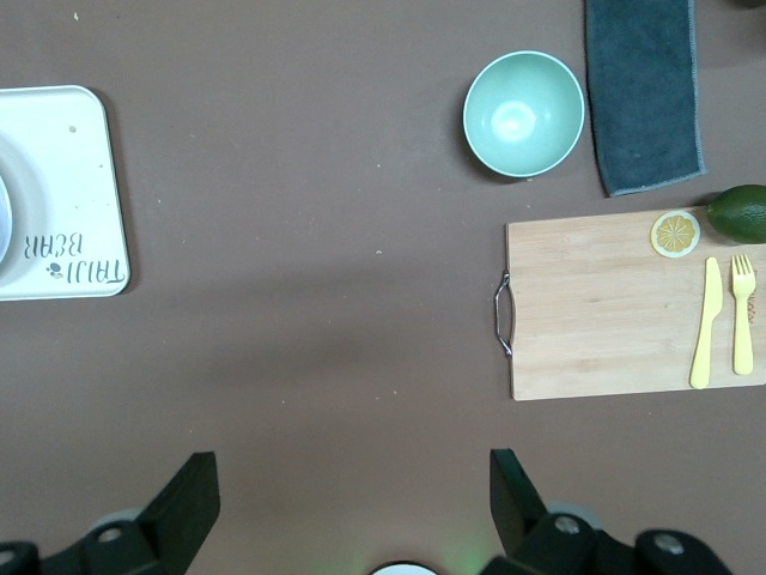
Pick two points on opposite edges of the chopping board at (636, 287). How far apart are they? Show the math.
Actual span: about 23.6 cm
Edges: (634, 213), (641, 392)
Span in the image = sqrt((641 - 634)^2 + (392 - 213)^2) = 179 px
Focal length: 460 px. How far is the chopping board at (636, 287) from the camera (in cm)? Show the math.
Distance = focal length * actual span / span in the image = 460 * 23.6 / 179 = 60.6 cm
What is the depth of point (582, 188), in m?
0.574
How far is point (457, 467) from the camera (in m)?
0.651
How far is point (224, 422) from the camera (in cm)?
65.1
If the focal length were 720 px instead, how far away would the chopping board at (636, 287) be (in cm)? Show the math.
Distance = focal length * actual span / span in the image = 720 * 23.6 / 179 = 94.9 cm
